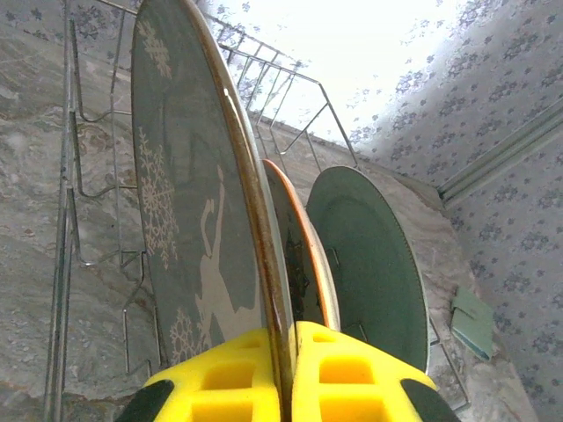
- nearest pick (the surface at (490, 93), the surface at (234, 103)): The surface at (234, 103)
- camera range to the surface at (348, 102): 59.6 centimeters
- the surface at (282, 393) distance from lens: 6.2 centimeters
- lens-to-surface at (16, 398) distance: 24.4 centimeters
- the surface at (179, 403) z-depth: 5.7 centimeters
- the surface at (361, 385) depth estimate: 6.1 centimeters
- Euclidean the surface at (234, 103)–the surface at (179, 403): 5.7 centimeters
